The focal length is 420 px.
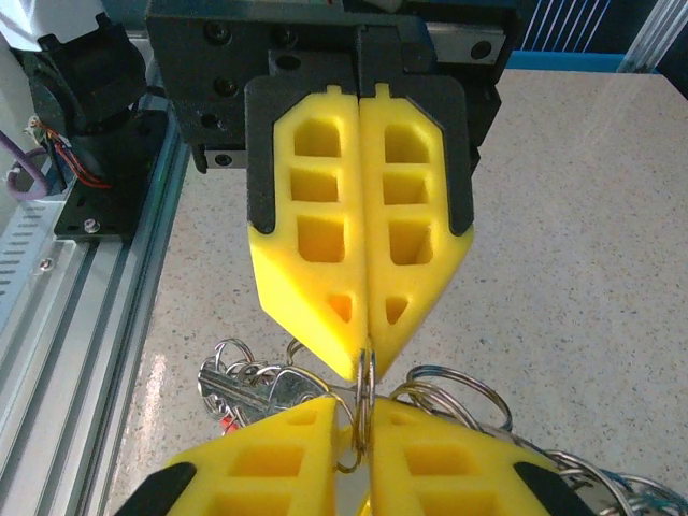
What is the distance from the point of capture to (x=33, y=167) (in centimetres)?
42.3

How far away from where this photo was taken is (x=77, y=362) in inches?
12.69

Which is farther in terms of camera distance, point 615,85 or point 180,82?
point 615,85

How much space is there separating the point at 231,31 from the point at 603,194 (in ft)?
1.649

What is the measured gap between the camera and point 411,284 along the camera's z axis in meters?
0.091

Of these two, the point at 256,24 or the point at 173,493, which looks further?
the point at 256,24

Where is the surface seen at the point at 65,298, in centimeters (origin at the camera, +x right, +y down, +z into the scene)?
(-23.9, 3.1, 35.5)

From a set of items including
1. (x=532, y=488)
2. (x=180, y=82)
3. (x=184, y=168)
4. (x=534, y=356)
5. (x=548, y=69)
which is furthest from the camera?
(x=548, y=69)

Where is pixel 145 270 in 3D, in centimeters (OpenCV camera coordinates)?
(-18.1, 0.7, 37.9)

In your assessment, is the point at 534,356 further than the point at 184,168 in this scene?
No

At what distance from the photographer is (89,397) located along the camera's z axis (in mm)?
307

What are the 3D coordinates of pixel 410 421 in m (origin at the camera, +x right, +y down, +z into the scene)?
(0.012, 0.030, 0.079)

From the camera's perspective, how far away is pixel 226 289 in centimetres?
37.2

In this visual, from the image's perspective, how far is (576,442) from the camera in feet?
1.026

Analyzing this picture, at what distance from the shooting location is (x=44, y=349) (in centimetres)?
32.6

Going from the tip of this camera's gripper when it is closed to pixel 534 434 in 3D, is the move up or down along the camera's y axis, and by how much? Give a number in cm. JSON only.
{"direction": "down", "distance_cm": 9.5}

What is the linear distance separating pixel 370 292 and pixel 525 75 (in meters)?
0.677

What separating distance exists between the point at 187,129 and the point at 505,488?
12.4 cm

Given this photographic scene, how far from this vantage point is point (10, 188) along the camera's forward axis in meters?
0.418

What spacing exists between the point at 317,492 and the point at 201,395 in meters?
0.278

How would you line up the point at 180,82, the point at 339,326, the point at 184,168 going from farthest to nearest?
the point at 184,168 → the point at 180,82 → the point at 339,326

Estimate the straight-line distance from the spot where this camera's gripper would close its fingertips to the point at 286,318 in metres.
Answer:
0.027

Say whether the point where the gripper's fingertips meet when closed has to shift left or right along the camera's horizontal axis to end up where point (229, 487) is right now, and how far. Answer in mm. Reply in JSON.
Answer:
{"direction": "left", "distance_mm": 18}

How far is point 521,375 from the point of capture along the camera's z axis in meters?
0.342

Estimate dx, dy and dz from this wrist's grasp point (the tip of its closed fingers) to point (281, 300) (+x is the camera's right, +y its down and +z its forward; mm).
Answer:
(-16, -26, 0)

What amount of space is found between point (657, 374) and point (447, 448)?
0.377m

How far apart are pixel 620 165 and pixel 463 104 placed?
1.740 feet
